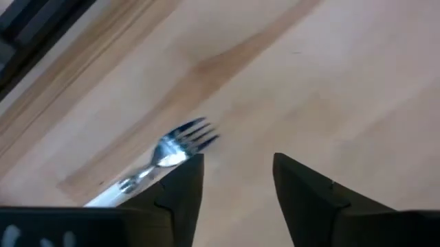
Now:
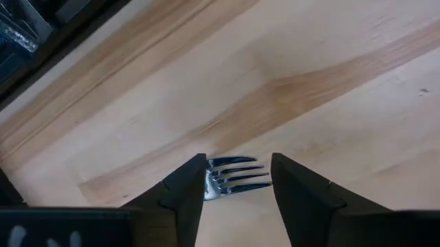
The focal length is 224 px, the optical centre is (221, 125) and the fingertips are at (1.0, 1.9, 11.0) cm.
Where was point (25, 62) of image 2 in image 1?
out of view
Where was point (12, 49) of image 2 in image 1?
out of view
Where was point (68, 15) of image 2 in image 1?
[26, 38]
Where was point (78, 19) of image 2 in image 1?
[37, 39]
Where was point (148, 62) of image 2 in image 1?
[101, 66]
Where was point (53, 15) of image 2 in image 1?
[14, 40]
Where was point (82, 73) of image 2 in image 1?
[45, 84]
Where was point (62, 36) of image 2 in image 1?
[23, 56]
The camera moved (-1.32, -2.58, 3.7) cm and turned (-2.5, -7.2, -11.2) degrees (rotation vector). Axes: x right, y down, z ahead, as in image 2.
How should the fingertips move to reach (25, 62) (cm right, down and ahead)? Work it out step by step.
Same point in image 1: out of view, so can't triangulate
Estimated depth: about 11.8 cm
Right of the camera: about -10.5 cm
Down from the camera: about -3.4 cm
From the fingertips = (right, down, depth) - fingertips = (-10.5, -3.4, 11.8) - (1.0, 1.9, 11.0) = (-11.5, -5.3, 0.8) cm
Would closing now pinch that exact spot? no
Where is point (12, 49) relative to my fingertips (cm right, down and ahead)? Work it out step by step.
Same point in image 1: out of view, so can't triangulate
Estimated depth: about 10.8 cm
Right of the camera = (x - centre x) * depth / focal length = (12 - 221) * 10.8 / 224 = -10.1 cm
Down from the camera = (y - centre y) * depth / focal length = (49 - 125) * 10.8 / 224 = -3.7 cm
From the fingertips = (right, down, depth) - fingertips = (-10.1, -3.7, 10.8) - (1.0, 1.9, 11.0) = (-11.1, -5.6, -0.2) cm
Would closing now pinch that exact spot? no
